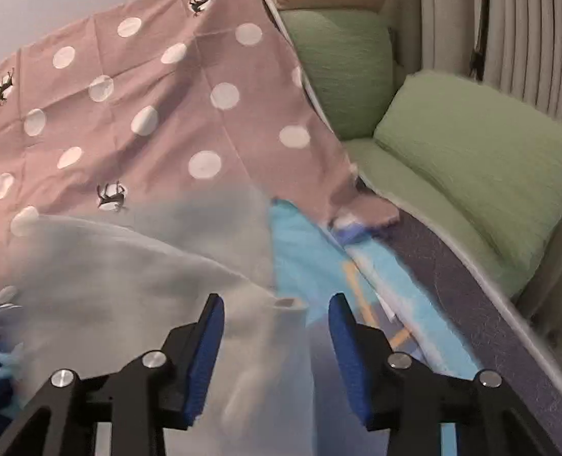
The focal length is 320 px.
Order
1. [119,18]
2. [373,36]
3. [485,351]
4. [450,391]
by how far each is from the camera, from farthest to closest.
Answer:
[373,36], [119,18], [485,351], [450,391]

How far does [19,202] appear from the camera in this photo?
0.501 meters

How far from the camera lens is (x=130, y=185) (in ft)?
1.851

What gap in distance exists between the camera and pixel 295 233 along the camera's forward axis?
1.430ft

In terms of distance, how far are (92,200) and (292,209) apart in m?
0.392

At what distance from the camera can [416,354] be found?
285 mm

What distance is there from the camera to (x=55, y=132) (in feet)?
1.953

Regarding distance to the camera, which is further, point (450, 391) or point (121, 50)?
point (121, 50)

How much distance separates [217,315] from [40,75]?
0.886m

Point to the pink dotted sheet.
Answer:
(151, 100)

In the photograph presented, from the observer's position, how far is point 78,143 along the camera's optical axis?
0.592 metres

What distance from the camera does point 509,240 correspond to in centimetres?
44.3

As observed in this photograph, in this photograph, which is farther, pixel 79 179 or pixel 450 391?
pixel 79 179

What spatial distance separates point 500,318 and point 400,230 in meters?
0.209

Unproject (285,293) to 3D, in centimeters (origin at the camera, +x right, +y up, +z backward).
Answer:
(0.5, -7.4, -35.3)

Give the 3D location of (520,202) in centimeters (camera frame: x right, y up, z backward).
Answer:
(41.6, 4.2, -43.0)

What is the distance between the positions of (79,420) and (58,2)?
1.050 meters

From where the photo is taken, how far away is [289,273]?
0.376 metres

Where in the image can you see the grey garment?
(151, 285)
